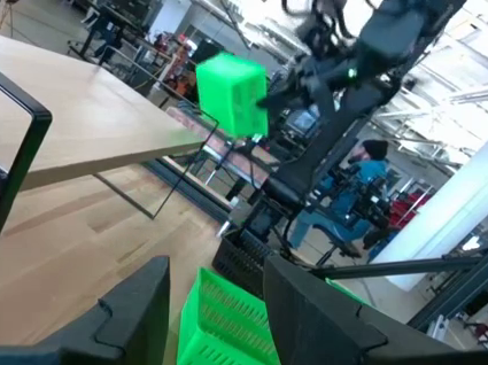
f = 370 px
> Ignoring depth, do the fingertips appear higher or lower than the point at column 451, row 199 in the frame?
lower
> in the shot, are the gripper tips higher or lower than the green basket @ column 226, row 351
higher
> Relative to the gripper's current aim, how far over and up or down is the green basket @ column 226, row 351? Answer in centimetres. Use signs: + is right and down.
(+2.2, +17.5)
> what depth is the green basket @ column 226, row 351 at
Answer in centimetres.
32.9
